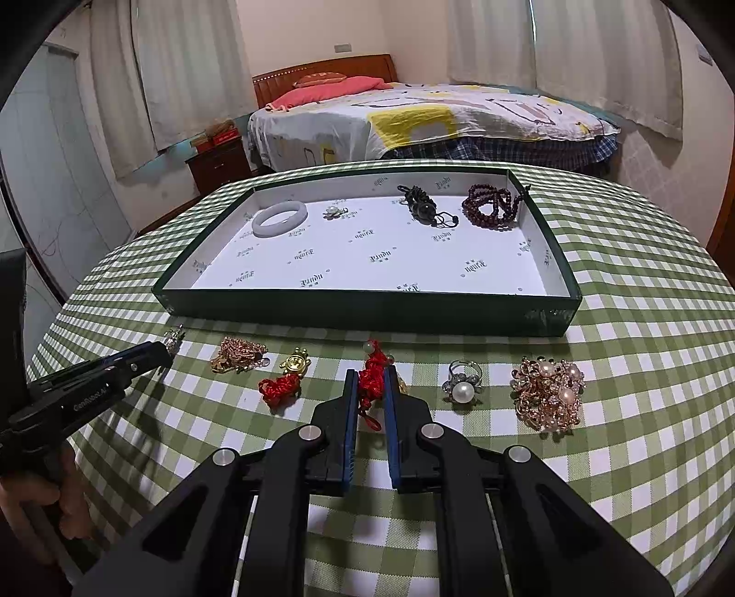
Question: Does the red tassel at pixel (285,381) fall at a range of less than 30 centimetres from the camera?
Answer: Yes

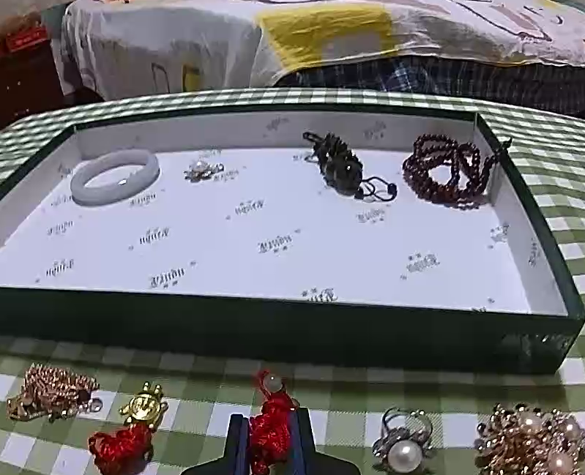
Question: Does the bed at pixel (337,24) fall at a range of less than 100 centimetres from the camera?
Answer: Yes

